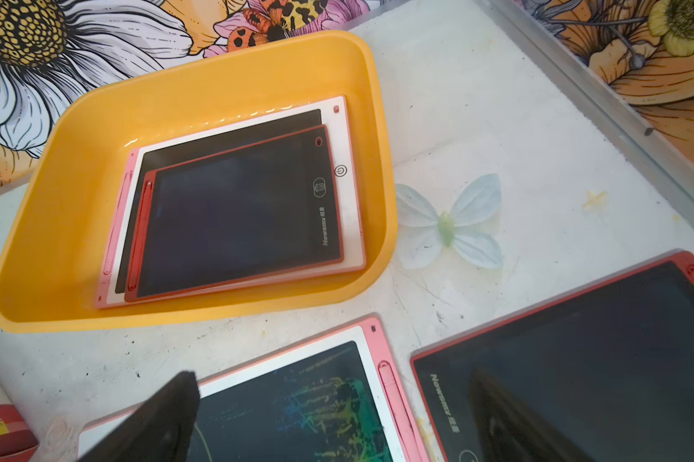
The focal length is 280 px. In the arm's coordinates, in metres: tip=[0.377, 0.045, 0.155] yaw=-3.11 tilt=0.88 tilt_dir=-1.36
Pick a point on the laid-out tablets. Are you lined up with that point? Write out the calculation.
Laid-out tablets: pixel (333, 383)
Spot straight below the gripper: (374, 364)
Gap right in the image ≈ -0.034 m
Gap up in the image ≈ -0.013 m
Image right, in the arm's axes = (cos(yaw), sin(yaw)) = (cos(-3.11), sin(-3.11)) = (-1.000, -0.032)
Image up, in the arm's axes = (-sin(yaw), cos(yaw)) = (0.032, -1.000)
Move = gap right × image right + gap up × image up = -0.034 × (-1.000, -0.032) + (-0.013) × (0.032, -1.000) = (0.034, 0.014) m
New position = tip + move = (0.377, 0.045) + (0.034, 0.014) = (0.411, 0.059) m
Length of the move = √(0.034² + 0.014²) = 0.037 m
Lined up (within 0.02 m)? 0.037 ≥ 0.02, so no
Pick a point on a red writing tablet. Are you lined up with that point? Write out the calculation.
Red writing tablet: pixel (235, 211)
Spot straight below the gripper: (374, 364)
Gap right in the image ≈ -0.139 m
Gap up in the image ≈ 0.135 m
Image right, in the arm's axes = (cos(yaw), sin(yaw)) = (cos(-3.11), sin(-3.11)) = (-1.000, -0.032)
Image up, in the arm's axes = (-sin(yaw), cos(yaw)) = (0.032, -1.000)
Move = gap right × image right + gap up × image up = -0.139 × (-1.000, -0.032) + 0.135 × (0.032, -1.000) = (0.143, -0.131) m
New position = tip + move = (0.377, 0.045) + (0.143, -0.131) = (0.520, -0.086) m
Length of the move = √(0.143² + (-0.131)²) = 0.194 m
Lined up (within 0.02 m)? 0.194 ≥ 0.02, so no
